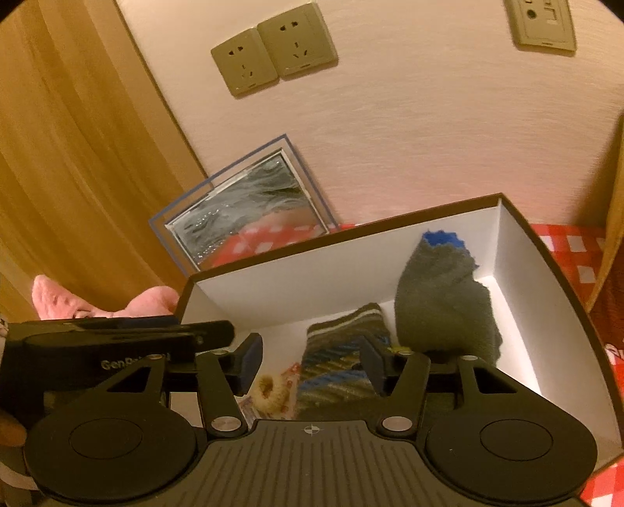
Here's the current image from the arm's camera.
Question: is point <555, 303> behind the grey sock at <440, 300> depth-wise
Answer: no

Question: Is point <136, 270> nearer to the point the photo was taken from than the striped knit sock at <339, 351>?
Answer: no

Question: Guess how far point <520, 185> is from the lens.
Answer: 30.8 cm

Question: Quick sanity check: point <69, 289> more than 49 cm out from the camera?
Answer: no

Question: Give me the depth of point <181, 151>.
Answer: 44.9 cm

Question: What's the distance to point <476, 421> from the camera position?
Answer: 5.2 cm

